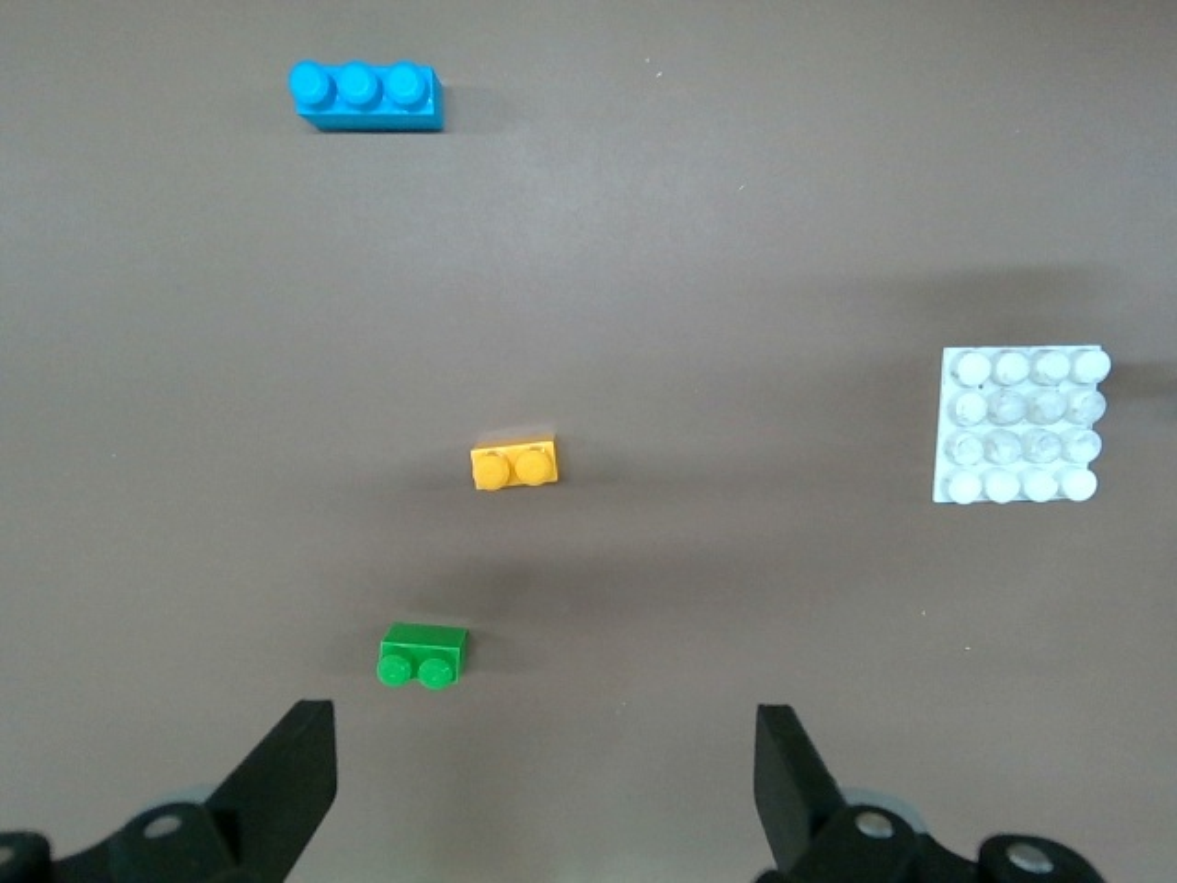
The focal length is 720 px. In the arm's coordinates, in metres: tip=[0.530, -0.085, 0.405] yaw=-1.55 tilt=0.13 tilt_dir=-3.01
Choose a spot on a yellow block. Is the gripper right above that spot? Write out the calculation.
Yellow block: pixel (517, 466)
Going straight down, the gripper lands at: (573, 418)
Offset right in the image ≈ -0.042 m
Offset up in the image ≈ -0.027 m
Image right, in the arm's axes = (cos(yaw), sin(yaw)) = (cos(-1.55), sin(-1.55)) = (0.021, -1.000)
Image up, in the arm's axes = (-sin(yaw), cos(yaw)) = (1.000, 0.021)
Move = offset right × image right + offset up × image up = -0.042 × (0.021, -1.000) + (-0.027) × (1.000, 0.021) = (-0.028, 0.041) m
Target = tip + move = (0.530, -0.085) + (-0.028, 0.041) = (0.502, -0.044) m
Length of the move = √((-0.028)² + 0.041²) = 0.050 m
Lined up (within 0.02 m)? 0.050 ≥ 0.02, so no
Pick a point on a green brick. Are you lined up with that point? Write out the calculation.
Green brick: pixel (425, 655)
Going straight down, the gripper lands at: (573, 418)
Offset right in the image ≈ -0.121 m
Offset up in the image ≈ -0.179 m
Image right, in the arm's axes = (cos(yaw), sin(yaw)) = (cos(-1.55), sin(-1.55)) = (0.021, -1.000)
Image up, in the arm's axes = (-sin(yaw), cos(yaw)) = (1.000, 0.021)
Move = offset right × image right + offset up × image up = -0.121 × (0.021, -1.000) + (-0.179) × (1.000, 0.021) = (-0.182, 0.117) m
Target = tip + move = (0.530, -0.085) + (-0.182, 0.117) = (0.348, 0.032) m
Length of the move = √((-0.182)² + 0.117²) = 0.216 m
Lined up (within 0.02 m)? 0.216 ≥ 0.02, so no
